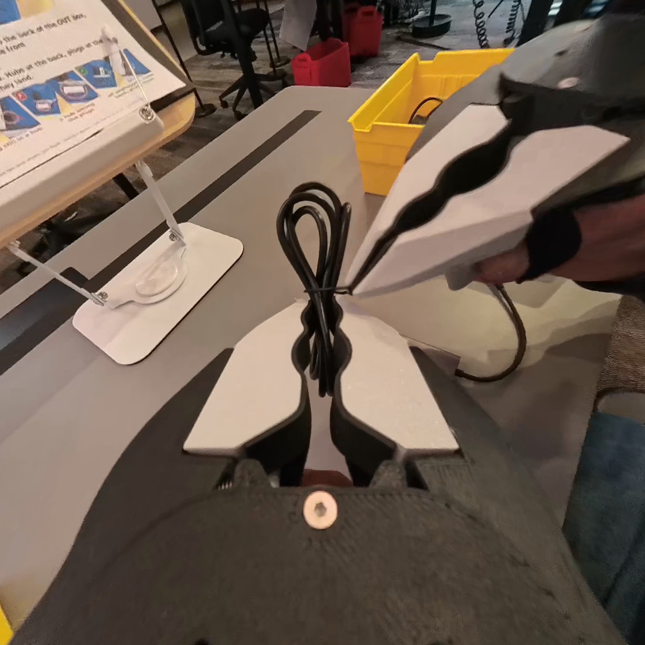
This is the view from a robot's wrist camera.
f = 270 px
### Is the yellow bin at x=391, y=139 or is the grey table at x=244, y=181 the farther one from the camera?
Of the yellow bin at x=391, y=139 and the grey table at x=244, y=181, the more distant from the viewpoint is the grey table.

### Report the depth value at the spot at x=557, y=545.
The spot at x=557, y=545 appears at a camera distance of 4.8 centimeters.

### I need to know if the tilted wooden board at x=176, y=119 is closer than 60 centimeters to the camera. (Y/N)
Y

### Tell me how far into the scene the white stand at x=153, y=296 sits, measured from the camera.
The depth at the white stand at x=153, y=296 is 37.1 centimeters.

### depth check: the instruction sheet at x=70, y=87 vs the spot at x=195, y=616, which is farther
Of the instruction sheet at x=70, y=87 and the spot at x=195, y=616, the more remote from the camera is the instruction sheet at x=70, y=87.

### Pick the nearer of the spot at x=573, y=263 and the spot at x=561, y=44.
Depth-wise, of the spot at x=573, y=263 and the spot at x=561, y=44, the nearer is the spot at x=561, y=44.

